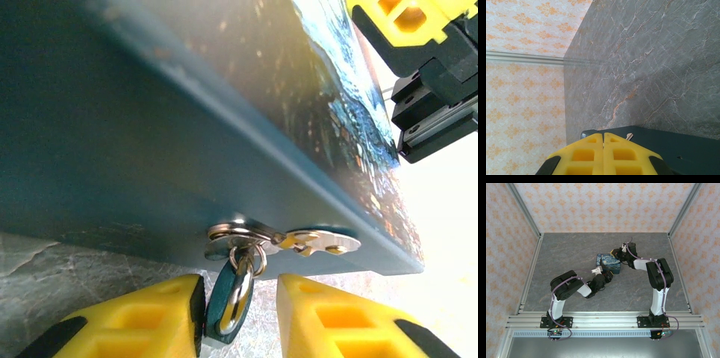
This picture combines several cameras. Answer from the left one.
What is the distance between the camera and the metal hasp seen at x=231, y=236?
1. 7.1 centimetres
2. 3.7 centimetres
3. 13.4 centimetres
1
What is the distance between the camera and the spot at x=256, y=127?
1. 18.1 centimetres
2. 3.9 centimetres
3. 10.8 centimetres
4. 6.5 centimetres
2
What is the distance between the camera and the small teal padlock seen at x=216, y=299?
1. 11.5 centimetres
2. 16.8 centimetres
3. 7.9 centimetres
3
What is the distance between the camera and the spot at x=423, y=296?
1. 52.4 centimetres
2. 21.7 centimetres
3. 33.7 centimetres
1
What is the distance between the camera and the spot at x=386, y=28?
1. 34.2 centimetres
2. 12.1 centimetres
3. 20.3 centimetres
2
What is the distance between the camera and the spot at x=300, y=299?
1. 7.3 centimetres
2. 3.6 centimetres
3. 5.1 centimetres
1
